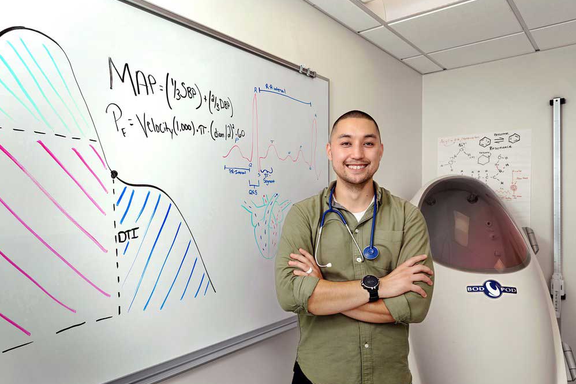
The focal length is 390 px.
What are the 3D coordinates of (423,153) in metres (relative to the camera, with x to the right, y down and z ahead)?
(1.05, -0.30, 3.01)

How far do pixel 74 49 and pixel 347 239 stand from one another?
0.97 metres

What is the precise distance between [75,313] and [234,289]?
57 cm

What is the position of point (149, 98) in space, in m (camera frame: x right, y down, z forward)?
(-0.43, -0.29, 1.22)

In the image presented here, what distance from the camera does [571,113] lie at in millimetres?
2430

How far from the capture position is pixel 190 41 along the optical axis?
4.40 ft

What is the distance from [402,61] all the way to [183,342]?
91.0 inches

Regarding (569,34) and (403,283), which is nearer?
(403,283)

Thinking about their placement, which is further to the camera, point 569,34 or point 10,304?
point 569,34

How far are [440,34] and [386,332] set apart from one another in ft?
5.82

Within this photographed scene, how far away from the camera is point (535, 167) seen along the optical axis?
101 inches

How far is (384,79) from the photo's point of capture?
8.29 feet

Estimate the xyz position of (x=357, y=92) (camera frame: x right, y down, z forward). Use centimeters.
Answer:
(40, -57, 226)

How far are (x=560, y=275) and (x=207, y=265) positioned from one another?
225 centimetres

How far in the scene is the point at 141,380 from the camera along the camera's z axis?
119 centimetres

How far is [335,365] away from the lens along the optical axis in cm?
125

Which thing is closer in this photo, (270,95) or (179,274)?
(179,274)

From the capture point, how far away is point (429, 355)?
6.24 ft

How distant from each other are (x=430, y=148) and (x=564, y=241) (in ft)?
3.50

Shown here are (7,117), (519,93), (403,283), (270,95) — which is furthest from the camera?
(519,93)

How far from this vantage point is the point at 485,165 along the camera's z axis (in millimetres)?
2736

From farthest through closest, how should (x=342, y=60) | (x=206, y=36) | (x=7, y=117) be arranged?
(x=342, y=60) > (x=206, y=36) > (x=7, y=117)

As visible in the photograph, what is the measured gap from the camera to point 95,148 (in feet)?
3.58
